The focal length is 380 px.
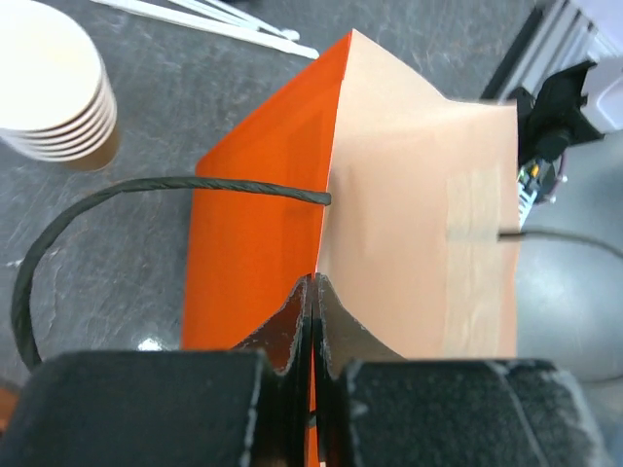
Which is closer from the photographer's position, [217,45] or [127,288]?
[127,288]

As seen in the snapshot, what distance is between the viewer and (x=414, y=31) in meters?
0.530

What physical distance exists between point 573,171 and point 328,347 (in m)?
0.662

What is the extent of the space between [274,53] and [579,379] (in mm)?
619

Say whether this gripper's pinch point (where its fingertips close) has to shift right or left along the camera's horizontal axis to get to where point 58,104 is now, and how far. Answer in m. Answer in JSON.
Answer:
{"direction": "left", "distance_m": 0.168}

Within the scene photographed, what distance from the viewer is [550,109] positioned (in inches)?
16.84

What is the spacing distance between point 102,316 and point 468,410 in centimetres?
42.2

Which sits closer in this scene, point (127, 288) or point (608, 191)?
point (127, 288)

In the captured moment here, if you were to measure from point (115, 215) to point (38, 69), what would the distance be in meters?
0.174

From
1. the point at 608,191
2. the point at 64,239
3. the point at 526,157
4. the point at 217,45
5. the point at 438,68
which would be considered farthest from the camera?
the point at 608,191

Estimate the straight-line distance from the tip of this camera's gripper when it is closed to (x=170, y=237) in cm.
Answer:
30.1

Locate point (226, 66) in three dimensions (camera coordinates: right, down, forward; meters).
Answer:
(-0.106, -0.197, 0.445)

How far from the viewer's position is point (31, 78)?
0.800ft

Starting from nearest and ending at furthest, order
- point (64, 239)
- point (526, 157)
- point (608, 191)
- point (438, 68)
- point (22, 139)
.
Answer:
1. point (22, 139)
2. point (64, 239)
3. point (526, 157)
4. point (438, 68)
5. point (608, 191)

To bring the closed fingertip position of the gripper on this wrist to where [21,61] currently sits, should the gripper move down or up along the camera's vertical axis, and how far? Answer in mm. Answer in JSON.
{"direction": "up", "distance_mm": 130}

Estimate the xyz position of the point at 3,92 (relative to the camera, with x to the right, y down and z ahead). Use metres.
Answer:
(-0.198, -0.089, 0.238)

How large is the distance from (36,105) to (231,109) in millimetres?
223

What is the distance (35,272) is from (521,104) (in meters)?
0.646

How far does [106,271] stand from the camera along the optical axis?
385 mm

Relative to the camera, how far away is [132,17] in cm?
41.8

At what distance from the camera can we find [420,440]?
0.029 metres

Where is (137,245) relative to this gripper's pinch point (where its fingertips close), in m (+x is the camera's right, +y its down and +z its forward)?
(-0.186, -0.007, 0.247)

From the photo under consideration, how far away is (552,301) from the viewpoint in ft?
1.810

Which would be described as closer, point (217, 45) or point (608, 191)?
point (217, 45)

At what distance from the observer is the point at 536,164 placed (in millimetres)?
569

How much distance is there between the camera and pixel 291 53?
47.0 centimetres

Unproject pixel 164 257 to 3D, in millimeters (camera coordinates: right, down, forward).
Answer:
(-161, 24, 403)
